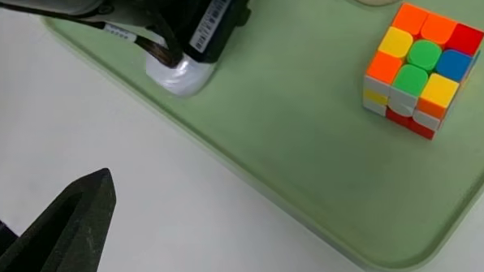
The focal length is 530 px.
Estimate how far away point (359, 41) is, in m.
0.39
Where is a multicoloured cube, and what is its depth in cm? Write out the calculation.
Location: (427, 54)
Edge pixels: (393, 121), (445, 18)
Size in the image = sqrt((445 - 393)^2 + (121 - 18)^2) = 115 px
Actual size ≈ 7.3 cm
Depth = focal length * actual size / size in the image = 530 * 7.3 / 115 = 33.6 cm
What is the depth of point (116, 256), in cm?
39.3
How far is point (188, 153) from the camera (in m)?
0.40
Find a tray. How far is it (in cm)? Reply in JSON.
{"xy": [380, 187], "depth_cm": 36.8}
